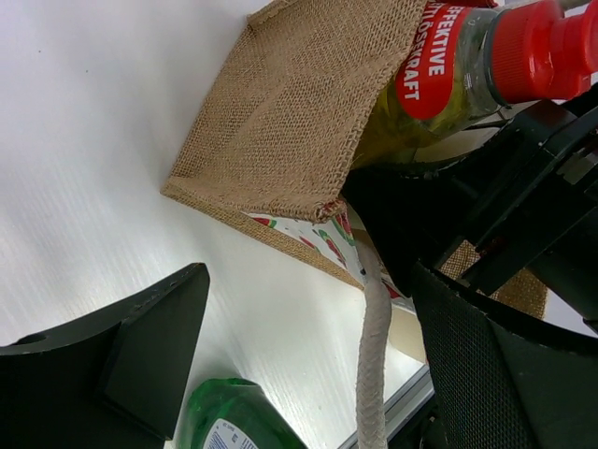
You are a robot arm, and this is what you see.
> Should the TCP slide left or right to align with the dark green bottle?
Left.
